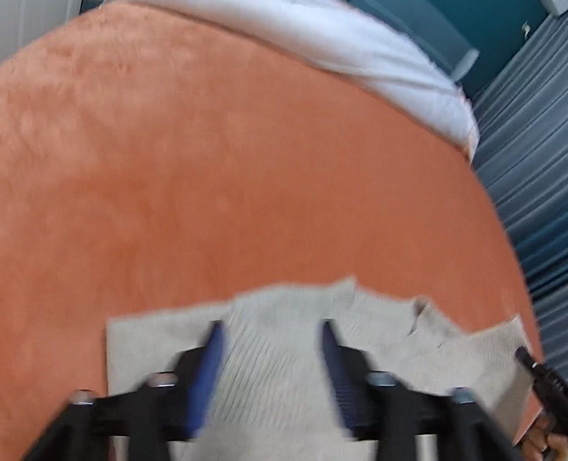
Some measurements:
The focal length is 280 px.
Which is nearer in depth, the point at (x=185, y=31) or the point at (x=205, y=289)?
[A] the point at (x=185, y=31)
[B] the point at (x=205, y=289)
B
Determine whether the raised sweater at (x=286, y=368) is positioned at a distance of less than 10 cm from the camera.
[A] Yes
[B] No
B
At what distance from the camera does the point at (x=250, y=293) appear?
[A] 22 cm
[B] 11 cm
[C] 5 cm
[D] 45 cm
A
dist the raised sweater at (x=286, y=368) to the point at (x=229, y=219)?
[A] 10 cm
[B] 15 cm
B
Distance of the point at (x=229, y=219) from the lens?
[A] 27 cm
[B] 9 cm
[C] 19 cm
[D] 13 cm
A
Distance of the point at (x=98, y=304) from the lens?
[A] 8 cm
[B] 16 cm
B
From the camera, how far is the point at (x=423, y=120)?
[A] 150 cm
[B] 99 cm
B
